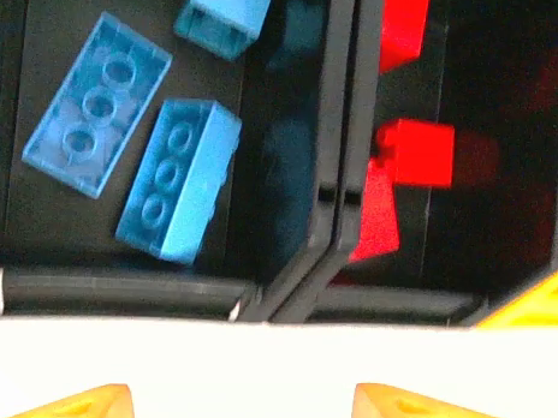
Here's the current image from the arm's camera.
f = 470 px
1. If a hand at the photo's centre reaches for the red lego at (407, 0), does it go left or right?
right
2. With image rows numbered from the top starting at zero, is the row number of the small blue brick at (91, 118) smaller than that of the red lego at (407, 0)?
no
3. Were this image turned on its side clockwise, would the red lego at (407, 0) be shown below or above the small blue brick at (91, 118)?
below
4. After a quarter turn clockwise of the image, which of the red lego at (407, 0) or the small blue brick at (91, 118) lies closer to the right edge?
the red lego
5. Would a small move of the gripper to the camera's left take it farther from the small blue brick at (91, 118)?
no
